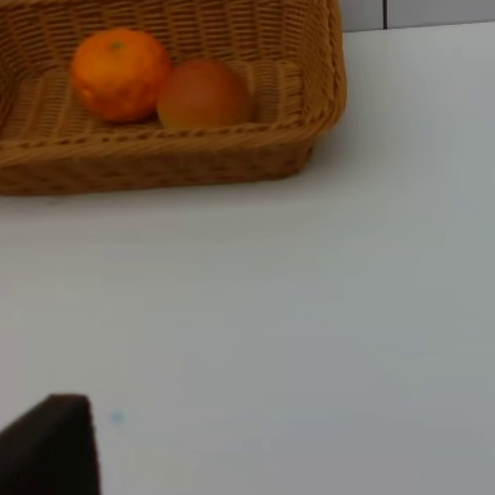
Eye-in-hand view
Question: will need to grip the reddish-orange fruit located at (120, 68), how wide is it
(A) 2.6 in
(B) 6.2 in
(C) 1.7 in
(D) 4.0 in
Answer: (A)

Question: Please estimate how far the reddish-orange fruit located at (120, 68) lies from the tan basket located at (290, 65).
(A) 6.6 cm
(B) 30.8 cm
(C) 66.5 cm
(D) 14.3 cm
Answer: (D)

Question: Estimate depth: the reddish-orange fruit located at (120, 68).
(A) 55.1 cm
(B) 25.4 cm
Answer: (A)

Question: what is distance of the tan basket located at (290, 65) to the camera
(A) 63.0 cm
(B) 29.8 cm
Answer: (A)

